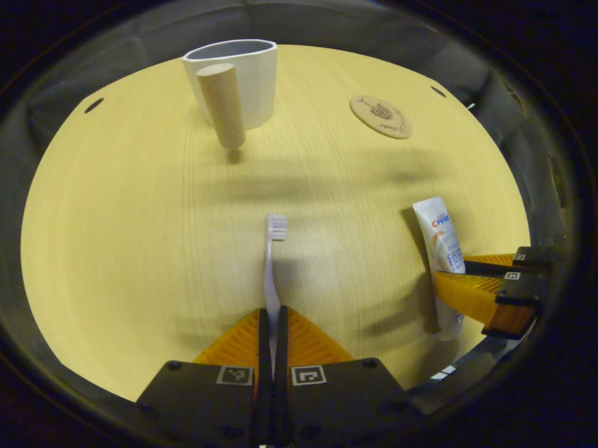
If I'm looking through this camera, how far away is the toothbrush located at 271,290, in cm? Maybe 13.9 centimeters.
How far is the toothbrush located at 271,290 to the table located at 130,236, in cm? Roughly 14.0 centimeters in a straight line.
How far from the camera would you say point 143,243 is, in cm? About 13.5 centimeters from the camera.
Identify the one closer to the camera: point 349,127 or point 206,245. Point 206,245 is the nearer one.
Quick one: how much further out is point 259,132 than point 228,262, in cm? Just about 4.2 centimeters.
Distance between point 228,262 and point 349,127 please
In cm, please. Somewhere around 21.3 centimeters.
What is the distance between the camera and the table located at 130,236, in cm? 13.3 centimeters.
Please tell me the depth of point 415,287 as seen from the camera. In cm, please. I'd say 16.6 centimeters.
